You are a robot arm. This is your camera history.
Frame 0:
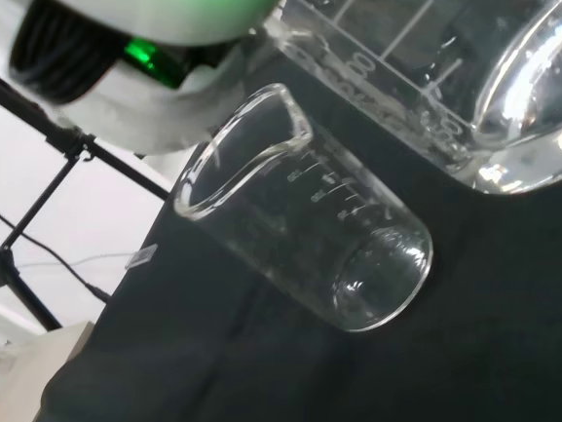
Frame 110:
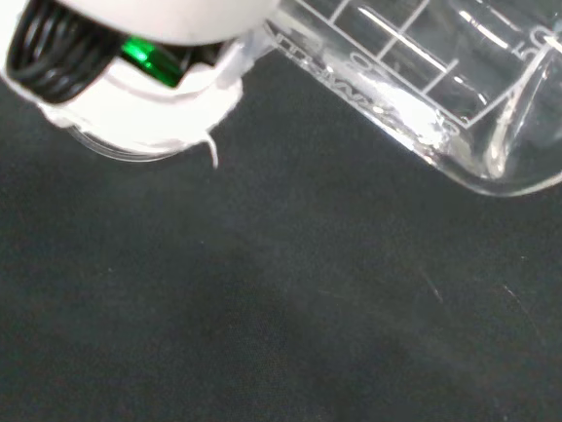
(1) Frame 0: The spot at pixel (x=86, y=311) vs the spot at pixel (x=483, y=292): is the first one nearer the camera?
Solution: no
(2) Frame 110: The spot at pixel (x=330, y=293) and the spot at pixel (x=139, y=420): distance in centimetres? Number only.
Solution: 8.1
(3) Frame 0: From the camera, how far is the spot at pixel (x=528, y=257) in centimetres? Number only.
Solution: 22.1
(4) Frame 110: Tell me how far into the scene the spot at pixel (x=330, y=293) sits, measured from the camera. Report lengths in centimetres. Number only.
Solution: 22.9
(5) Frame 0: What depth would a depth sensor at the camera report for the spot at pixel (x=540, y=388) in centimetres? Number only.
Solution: 18.6
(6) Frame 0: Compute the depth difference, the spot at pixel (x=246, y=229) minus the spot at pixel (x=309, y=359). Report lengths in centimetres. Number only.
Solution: -5.1
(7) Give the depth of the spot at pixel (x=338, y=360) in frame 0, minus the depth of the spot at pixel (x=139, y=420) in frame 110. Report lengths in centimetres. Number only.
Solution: 6.2
